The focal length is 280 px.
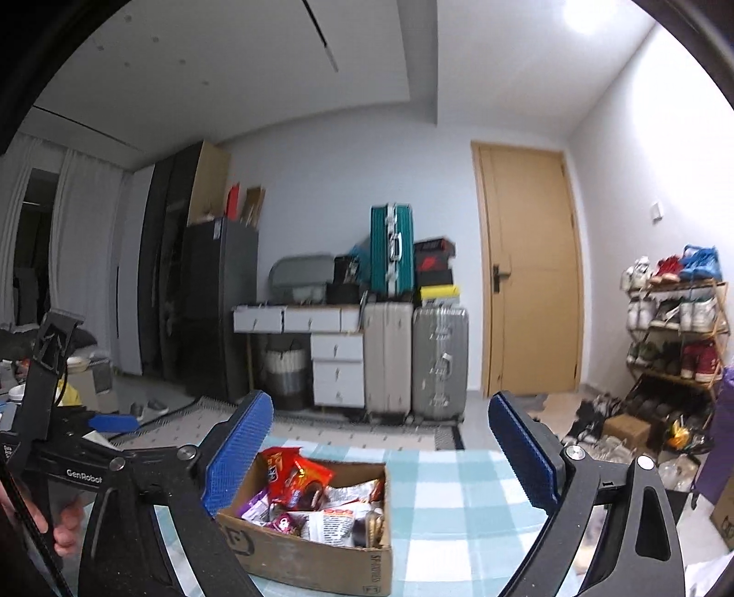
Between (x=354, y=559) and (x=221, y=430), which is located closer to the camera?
(x=221, y=430)

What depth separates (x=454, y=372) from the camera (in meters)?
1.85

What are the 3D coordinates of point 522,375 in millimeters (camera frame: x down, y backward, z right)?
(694, -2266, 1444)

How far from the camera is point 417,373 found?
1.91 m

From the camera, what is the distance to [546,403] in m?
1.97

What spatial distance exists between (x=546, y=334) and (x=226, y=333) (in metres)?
2.88

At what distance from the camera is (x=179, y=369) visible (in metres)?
2.36

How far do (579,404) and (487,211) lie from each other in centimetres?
193.1

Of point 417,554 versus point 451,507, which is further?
point 451,507

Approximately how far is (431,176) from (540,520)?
8.700ft

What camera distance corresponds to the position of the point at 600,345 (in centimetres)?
183.8

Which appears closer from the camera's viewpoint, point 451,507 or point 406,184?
point 451,507

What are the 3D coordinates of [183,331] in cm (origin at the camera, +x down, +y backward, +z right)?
(28.5, -228.1, -176.3)

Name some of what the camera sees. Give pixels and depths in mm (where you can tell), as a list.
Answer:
- smaller red packet [299,478]: 304 mm
- cardboard box [299,559]

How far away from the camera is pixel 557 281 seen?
225.3 cm

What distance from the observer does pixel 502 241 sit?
2335 mm

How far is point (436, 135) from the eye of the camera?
244.6cm

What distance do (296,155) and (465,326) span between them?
93.11 inches
